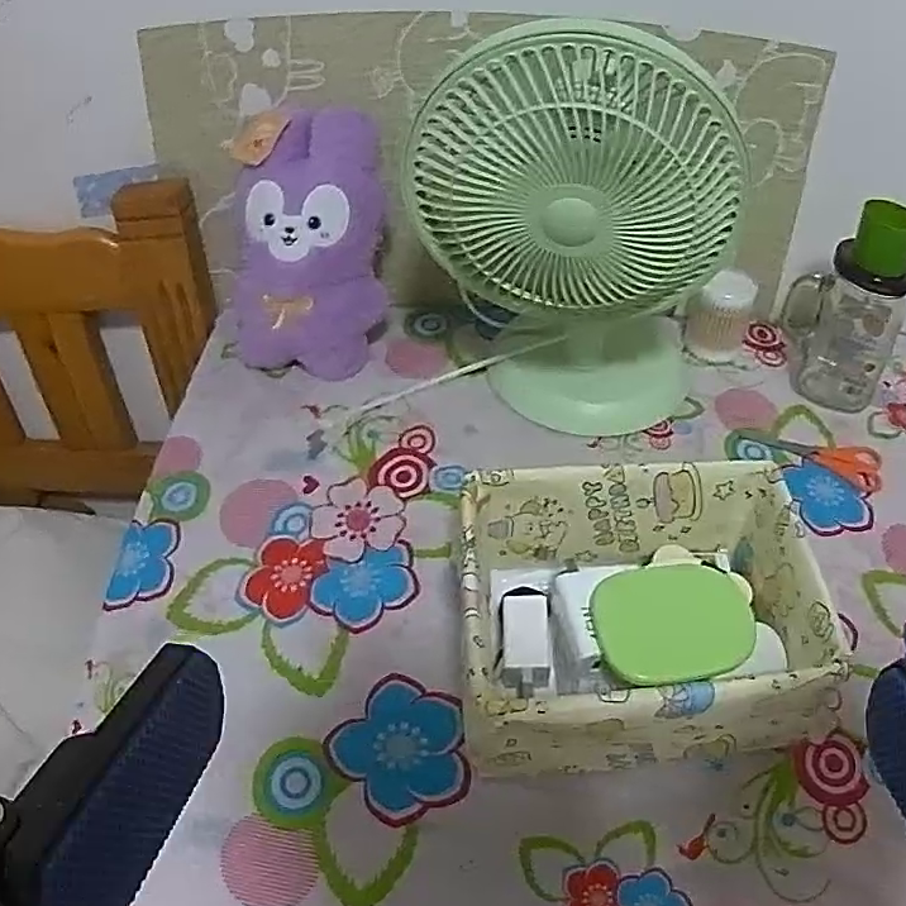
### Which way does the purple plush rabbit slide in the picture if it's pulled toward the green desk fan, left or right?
right

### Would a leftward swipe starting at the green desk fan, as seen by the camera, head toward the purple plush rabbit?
yes

